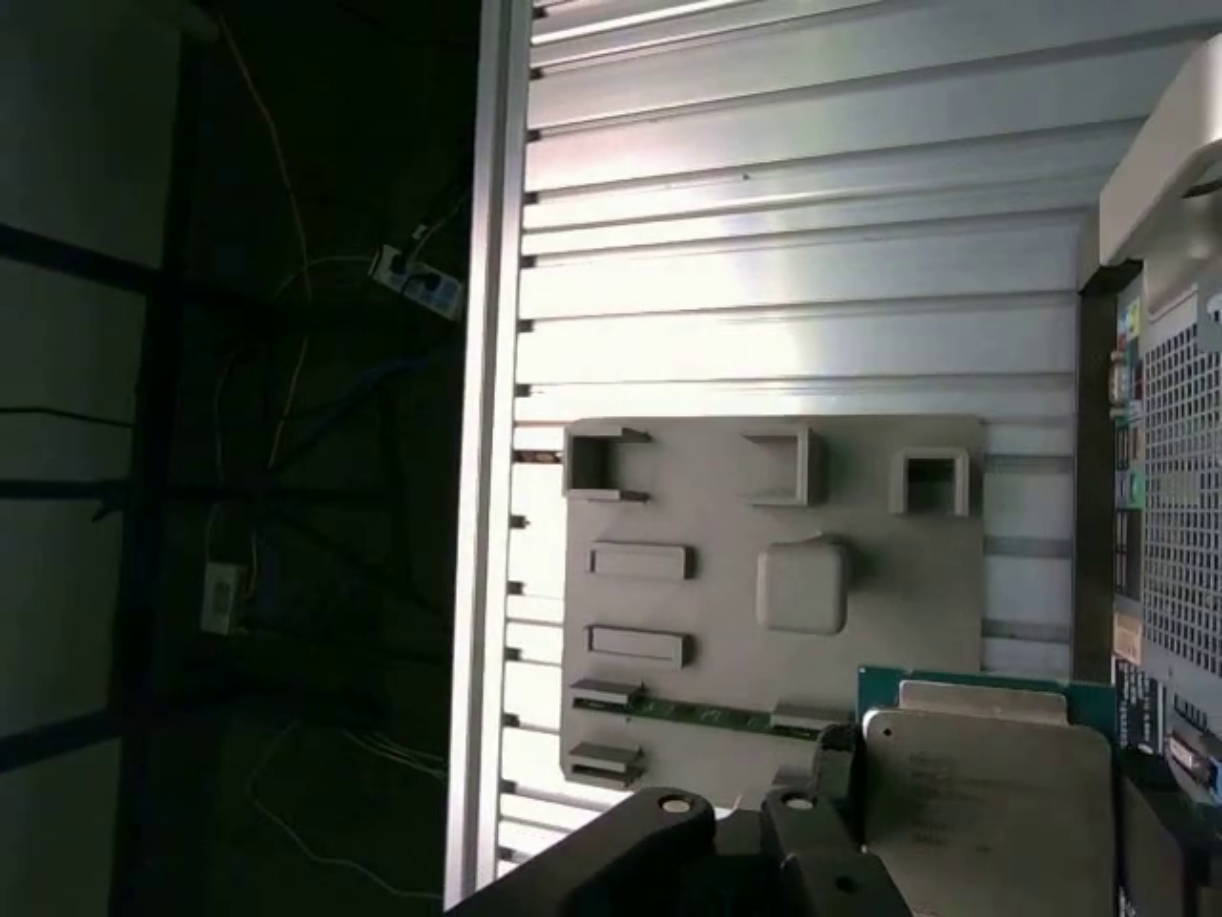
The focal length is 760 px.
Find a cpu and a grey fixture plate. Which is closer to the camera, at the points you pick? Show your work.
Cpu: at (984, 772), depth: about 15.0 cm
Grey fixture plate: at (764, 572), depth: about 24.8 cm
Compare the depths: 15.0 < 24.8
Closer to the camera: cpu
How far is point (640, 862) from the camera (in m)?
0.110
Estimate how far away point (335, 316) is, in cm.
145.2
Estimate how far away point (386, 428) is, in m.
1.402
